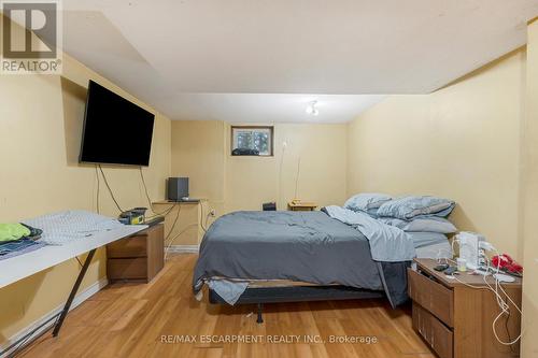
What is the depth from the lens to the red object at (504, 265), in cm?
152.3
